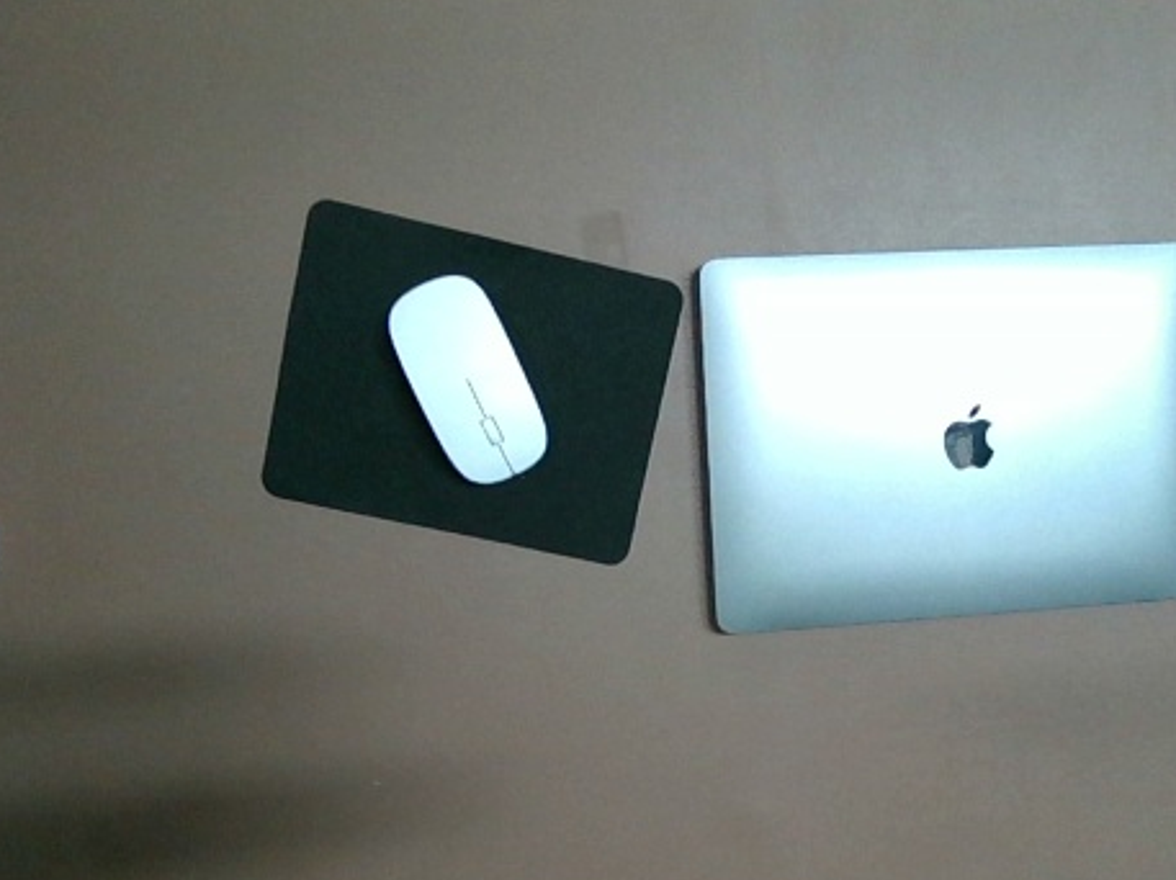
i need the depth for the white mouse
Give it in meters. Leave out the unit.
0.529
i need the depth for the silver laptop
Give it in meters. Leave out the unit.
0.575
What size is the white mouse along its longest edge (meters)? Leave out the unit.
0.110
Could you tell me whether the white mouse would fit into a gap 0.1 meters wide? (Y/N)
Y
